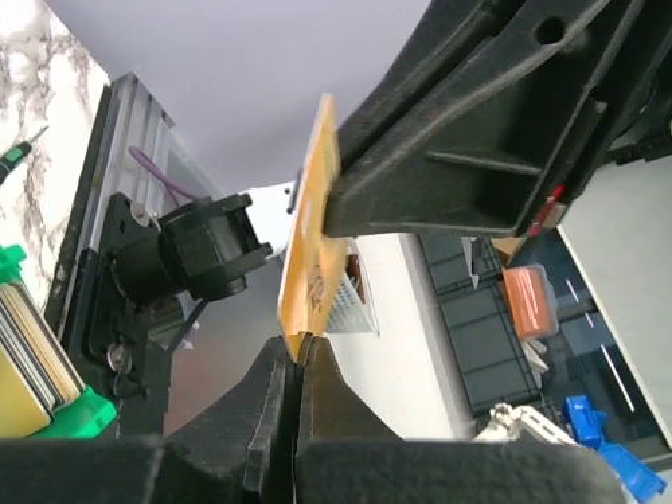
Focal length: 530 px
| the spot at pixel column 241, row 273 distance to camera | 0.458 m. |
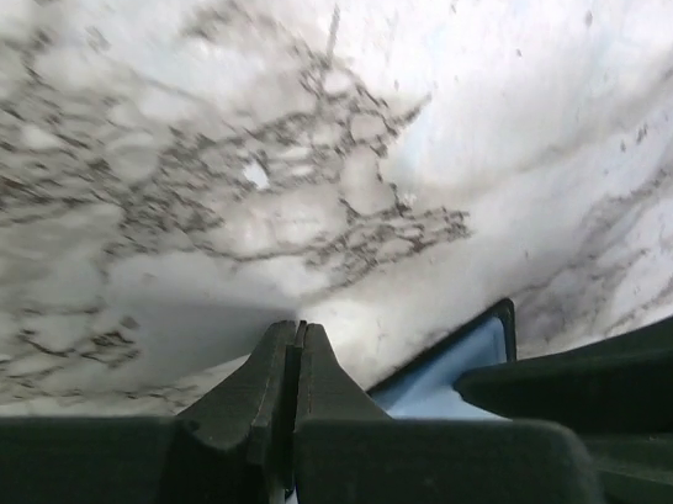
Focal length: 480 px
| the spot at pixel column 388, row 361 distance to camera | 0.187 m. |
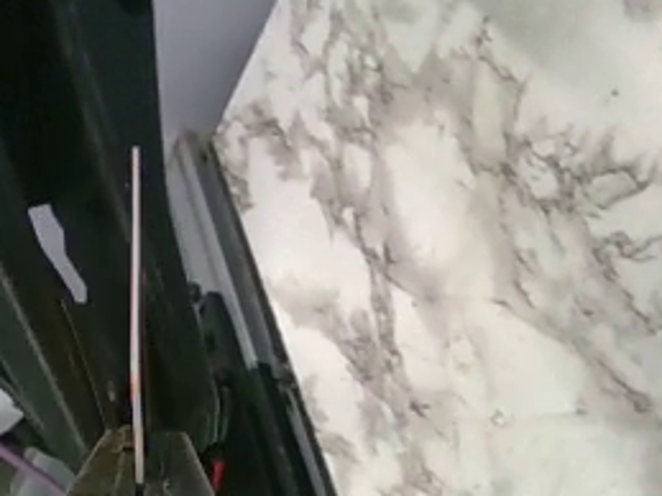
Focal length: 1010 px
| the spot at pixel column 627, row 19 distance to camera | 0.414 m. |
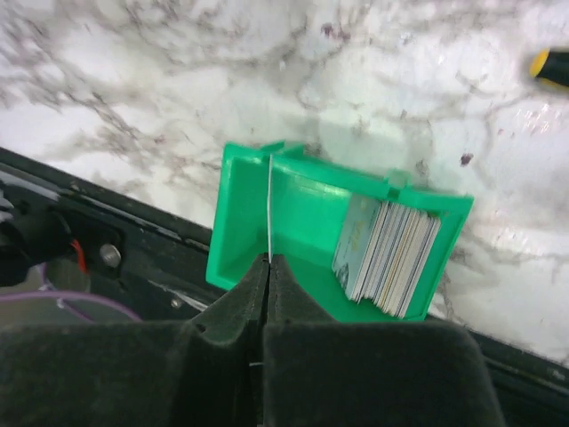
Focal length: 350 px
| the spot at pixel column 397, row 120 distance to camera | 0.283 m. |
